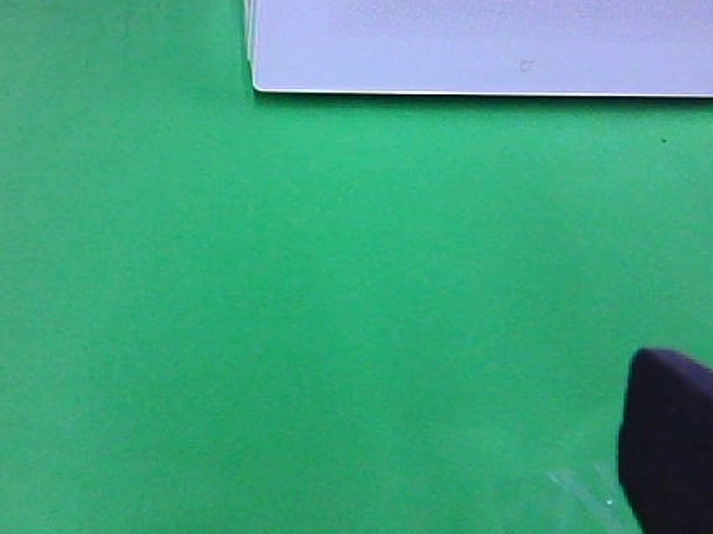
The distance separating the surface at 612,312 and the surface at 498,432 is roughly 4 in.
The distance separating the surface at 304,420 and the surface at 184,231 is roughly 5 in.
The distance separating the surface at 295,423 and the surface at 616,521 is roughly 6 in.
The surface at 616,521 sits 15 in from the camera.
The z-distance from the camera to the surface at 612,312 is 18 in.
